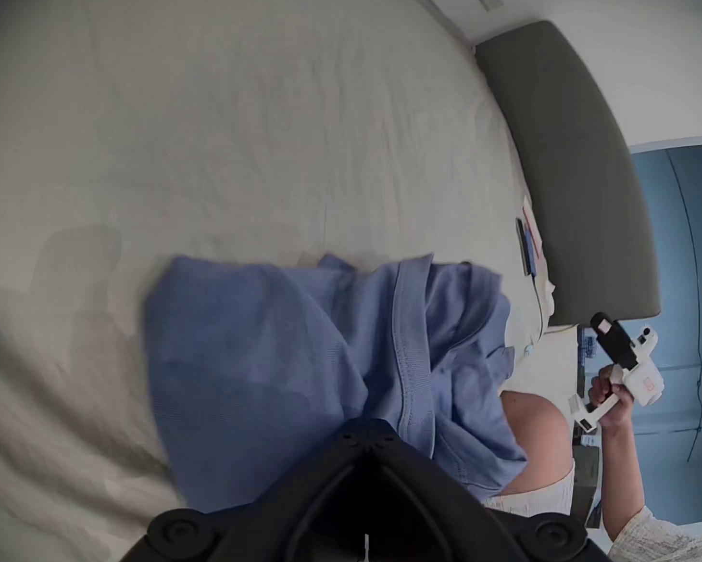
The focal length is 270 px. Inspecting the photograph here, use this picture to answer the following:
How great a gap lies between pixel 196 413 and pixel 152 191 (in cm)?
10.6

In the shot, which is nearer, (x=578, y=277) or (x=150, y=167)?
(x=150, y=167)

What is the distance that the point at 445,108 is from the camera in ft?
1.340

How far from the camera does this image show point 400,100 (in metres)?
0.294

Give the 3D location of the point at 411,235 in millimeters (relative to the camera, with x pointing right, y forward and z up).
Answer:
(57, 253, 44)

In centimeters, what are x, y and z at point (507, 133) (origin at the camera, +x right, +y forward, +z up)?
(61.8, 89.0, 61.8)

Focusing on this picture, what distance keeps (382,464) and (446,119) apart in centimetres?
49.0

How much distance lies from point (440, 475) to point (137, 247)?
0.489ft

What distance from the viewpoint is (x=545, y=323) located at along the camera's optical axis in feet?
2.495

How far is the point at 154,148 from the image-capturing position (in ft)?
0.360

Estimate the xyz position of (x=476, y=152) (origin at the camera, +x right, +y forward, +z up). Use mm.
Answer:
(245, 474, 264)

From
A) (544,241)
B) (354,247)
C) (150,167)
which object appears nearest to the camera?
(150,167)

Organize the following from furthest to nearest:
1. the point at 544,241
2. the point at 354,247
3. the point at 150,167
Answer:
1. the point at 544,241
2. the point at 354,247
3. the point at 150,167

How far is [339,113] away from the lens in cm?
21.2

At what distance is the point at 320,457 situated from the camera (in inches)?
2.96

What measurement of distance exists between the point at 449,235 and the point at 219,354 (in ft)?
0.927

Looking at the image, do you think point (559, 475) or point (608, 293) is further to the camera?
point (608, 293)

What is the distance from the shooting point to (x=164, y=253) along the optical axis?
111 mm

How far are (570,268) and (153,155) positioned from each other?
1179 mm

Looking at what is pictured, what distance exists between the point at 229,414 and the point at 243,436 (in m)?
0.012

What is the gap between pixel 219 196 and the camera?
134 millimetres

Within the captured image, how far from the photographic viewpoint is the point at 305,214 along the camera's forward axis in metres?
0.172
